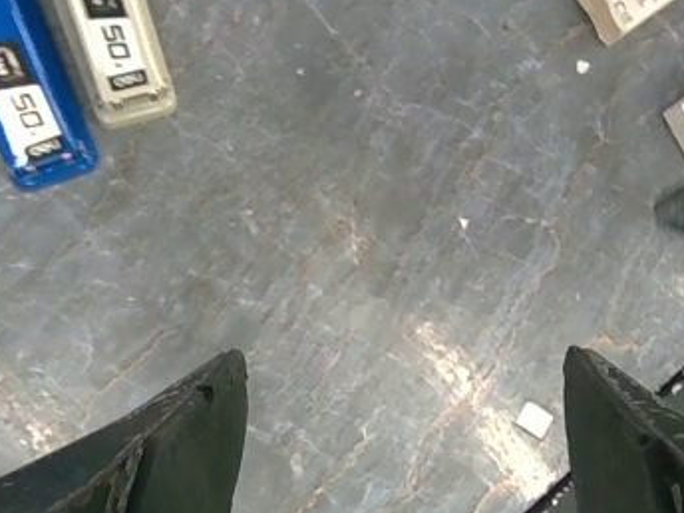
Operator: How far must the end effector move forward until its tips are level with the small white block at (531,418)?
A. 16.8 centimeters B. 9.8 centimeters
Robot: B.
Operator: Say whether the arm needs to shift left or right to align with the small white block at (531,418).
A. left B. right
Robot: B.
